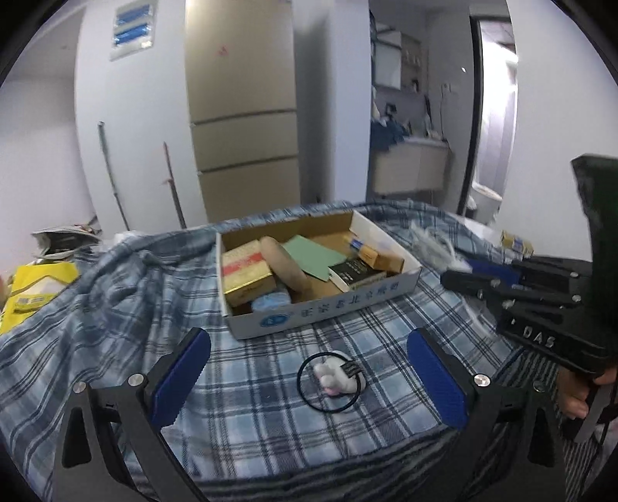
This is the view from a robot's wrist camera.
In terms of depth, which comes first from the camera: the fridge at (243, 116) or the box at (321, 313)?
The box.
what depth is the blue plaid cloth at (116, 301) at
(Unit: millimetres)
241 mm.
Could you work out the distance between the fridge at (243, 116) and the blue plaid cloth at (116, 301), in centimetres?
101.2 cm.
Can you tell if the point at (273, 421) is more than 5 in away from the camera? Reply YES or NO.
YES.
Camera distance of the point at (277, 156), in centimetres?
110.8 cm.
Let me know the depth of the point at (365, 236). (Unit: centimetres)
39.1 cm.
